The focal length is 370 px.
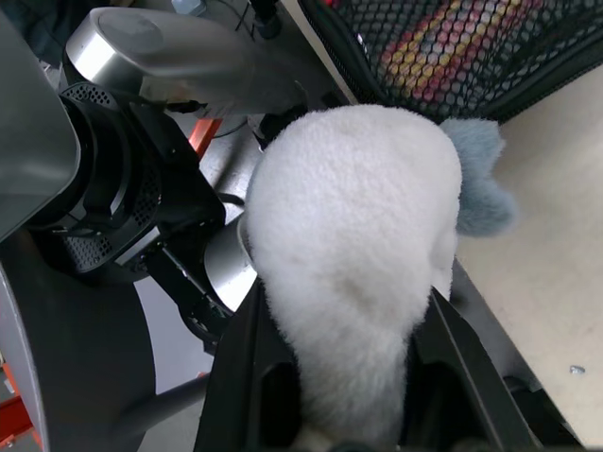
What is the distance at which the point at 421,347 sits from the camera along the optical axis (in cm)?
6.1

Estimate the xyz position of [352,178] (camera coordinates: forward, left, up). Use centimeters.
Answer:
(6.4, -0.9, 0.8)

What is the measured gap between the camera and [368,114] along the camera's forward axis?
0.073 m

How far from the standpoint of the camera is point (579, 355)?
176 mm

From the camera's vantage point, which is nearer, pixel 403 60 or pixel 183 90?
pixel 403 60

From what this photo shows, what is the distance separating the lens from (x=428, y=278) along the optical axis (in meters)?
0.066

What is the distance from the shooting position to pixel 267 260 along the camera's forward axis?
0.066 meters

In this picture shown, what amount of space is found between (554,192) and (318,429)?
0.166m

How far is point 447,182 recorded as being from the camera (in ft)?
0.247

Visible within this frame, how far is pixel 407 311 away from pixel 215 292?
22.6 cm

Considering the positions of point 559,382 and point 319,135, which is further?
point 559,382

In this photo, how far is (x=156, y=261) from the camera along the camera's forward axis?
26.7 centimetres

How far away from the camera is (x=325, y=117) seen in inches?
2.85

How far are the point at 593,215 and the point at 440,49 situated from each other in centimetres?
10.4

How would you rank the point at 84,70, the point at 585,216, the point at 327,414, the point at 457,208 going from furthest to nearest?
1. the point at 84,70
2. the point at 585,216
3. the point at 457,208
4. the point at 327,414

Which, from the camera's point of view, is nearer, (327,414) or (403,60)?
(327,414)

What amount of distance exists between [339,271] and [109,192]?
0.205 m

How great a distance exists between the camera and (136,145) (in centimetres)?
24.2

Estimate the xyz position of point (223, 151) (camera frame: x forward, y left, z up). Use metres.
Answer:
(0.976, 0.205, 0.195)

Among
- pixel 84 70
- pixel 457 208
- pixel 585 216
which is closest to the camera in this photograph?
pixel 457 208

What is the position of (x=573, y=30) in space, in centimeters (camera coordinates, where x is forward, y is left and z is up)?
(15.8, -11.6, 8.3)

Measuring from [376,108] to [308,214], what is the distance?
29 millimetres
